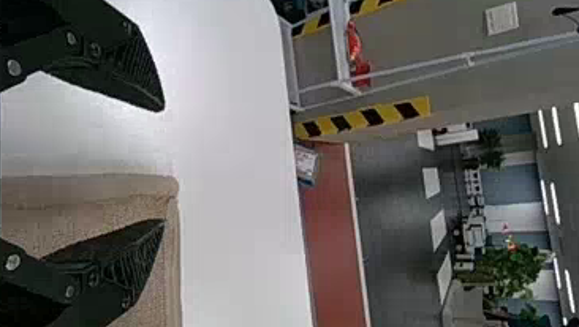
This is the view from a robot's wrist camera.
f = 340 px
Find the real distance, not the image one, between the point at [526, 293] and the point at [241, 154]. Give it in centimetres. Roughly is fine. About 884 cm.
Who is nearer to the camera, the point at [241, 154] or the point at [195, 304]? The point at [195, 304].
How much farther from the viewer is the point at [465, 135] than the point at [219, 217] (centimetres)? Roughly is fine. About 774 cm.
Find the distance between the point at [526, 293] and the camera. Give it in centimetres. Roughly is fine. About 712 cm.
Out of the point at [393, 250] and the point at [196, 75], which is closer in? The point at [196, 75].
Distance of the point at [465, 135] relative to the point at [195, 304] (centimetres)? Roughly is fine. About 887 cm.
